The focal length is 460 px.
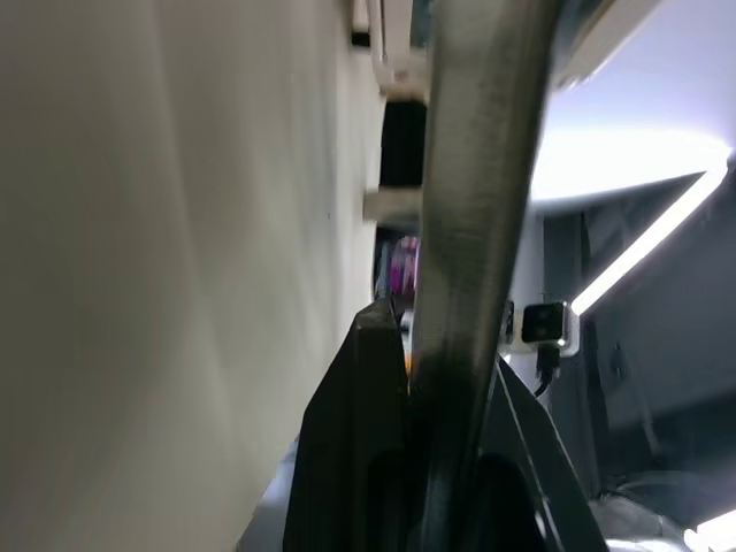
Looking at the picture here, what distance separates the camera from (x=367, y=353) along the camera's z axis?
72mm

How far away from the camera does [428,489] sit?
0.062 meters

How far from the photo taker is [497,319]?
56 millimetres

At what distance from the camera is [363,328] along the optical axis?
0.253 feet

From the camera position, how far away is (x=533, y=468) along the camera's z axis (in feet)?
0.194

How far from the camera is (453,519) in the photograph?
0.062 meters
